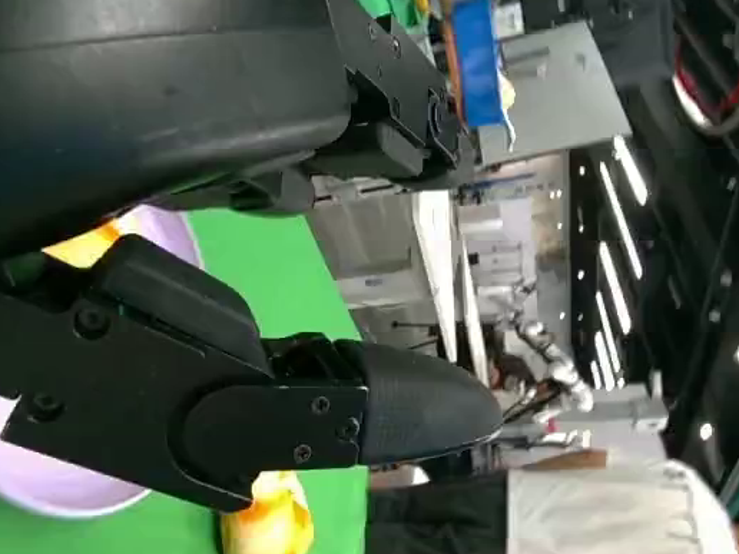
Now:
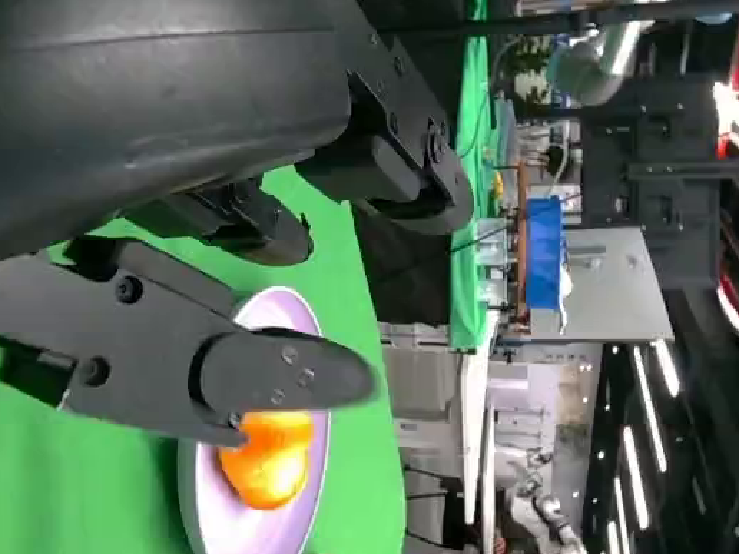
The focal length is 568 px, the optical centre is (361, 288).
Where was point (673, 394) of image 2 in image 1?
[642, 202]
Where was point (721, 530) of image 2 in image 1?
[697, 318]
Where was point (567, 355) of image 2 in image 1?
[536, 186]
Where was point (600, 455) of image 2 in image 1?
[581, 275]
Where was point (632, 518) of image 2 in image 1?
[615, 325]
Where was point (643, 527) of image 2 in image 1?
[627, 331]
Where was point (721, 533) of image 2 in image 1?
[697, 320]
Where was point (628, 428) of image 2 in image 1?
[603, 244]
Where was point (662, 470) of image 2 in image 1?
[638, 276]
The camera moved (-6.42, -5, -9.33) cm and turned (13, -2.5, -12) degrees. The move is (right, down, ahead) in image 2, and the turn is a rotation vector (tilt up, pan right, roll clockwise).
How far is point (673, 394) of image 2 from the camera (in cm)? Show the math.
Same point in image 1: (642, 202)
Lens distortion: small
Corrected for the turn = (642, 202) rotated by (-13, 2.5, 12) degrees = (673, 395)
Parallax in y = 395 - 394 = 1 px, too small to triangulate
Depth by eye ~ 546.3 cm
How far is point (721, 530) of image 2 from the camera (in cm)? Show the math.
Same point in image 1: (697, 318)
Lens distortion: small
Corrected for the turn = (697, 318) rotated by (-13, 2.5, 12) degrees = (722, 532)
Parallax in y = 532 - 530 = 2 px, too small to triangulate
Depth by eye ~ 452.6 cm
